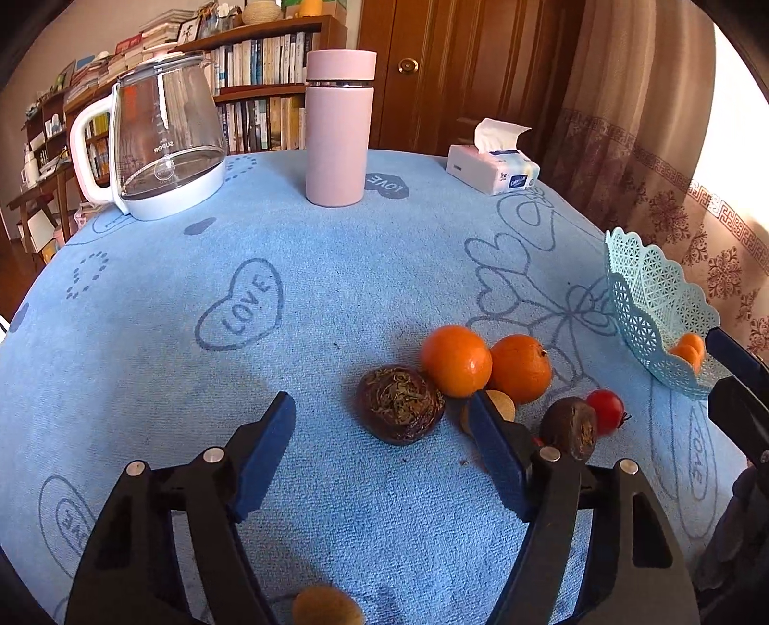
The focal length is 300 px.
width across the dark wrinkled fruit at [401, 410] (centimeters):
3.6
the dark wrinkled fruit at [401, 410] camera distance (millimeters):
125
